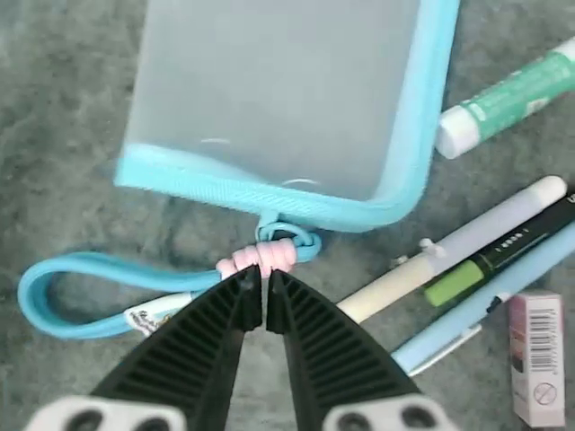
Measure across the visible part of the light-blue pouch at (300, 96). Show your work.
Real size ≈ 13.2 cm
Edge pixels: (139, 64), (436, 123)
Size in the image = √((436 - 139)² + (123 - 64)²) = 303 px
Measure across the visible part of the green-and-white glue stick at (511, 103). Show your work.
Real size ≈ 1.9 cm
Edge pixels: (498, 82), (521, 120)
Size in the image = √((521 - 498)² + (120 - 82)²) = 44 px
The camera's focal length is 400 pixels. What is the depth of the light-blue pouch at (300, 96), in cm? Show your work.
Depth = focal length · real size / size in the image = 400 · 13.2 / 303 = 17.4 cm
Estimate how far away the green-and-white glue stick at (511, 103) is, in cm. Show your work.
Depth = focal length · real size / size in the image = 400 · 1.9 / 44 = 17.3 cm
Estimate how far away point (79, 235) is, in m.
0.183
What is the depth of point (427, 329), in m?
0.189
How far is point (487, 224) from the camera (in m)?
0.182
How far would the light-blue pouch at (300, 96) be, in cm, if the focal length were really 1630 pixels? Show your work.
Depth = focal length · real size / size in the image = 1630 · 13.2 / 303 = 71.0 cm
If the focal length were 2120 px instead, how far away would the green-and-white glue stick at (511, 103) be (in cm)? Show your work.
Depth = focal length · real size / size in the image = 2120 · 1.9 / 44 = 91.5 cm
